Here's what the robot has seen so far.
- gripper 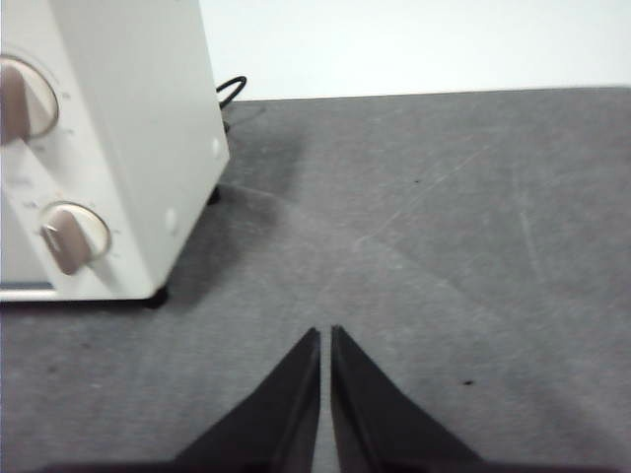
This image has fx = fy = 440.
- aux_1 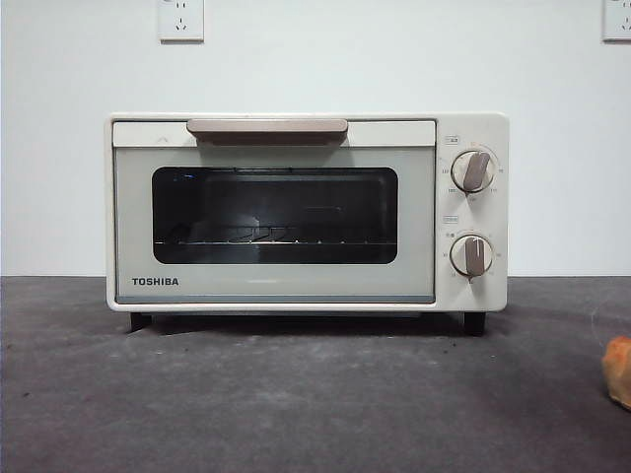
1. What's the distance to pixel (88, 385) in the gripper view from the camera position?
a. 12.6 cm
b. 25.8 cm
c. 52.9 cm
b.
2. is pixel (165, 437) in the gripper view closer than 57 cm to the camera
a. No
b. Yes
b.
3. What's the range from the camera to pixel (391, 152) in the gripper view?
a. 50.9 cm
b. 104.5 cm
a.
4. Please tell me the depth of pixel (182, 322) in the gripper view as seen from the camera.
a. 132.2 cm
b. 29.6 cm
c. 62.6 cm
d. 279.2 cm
b.
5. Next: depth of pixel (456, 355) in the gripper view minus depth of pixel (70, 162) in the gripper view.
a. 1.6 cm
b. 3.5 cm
b.
